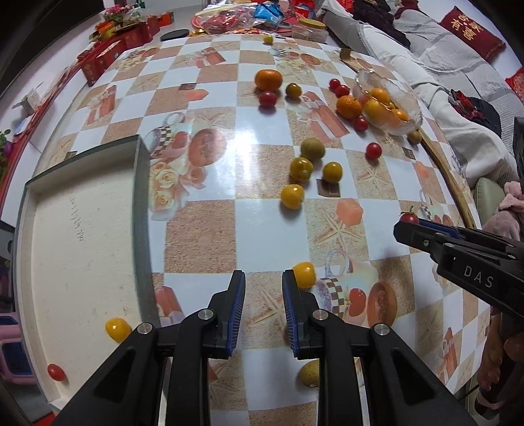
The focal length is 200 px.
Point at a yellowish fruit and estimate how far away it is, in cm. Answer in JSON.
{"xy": [304, 269], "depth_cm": 15.3}
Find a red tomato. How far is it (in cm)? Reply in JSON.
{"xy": [373, 150], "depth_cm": 20.8}
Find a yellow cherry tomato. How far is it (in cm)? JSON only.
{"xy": [117, 327], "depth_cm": 11.6}
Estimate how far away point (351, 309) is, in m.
0.16
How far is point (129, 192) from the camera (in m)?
0.17
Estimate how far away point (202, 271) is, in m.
0.16
